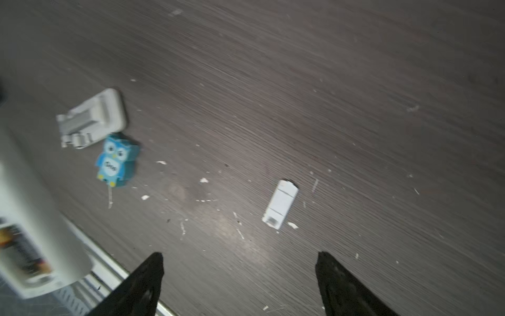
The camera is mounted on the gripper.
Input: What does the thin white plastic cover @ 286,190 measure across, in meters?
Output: 0.027
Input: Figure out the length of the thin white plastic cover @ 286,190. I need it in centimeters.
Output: 6.2
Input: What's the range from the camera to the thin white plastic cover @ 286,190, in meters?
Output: 0.233
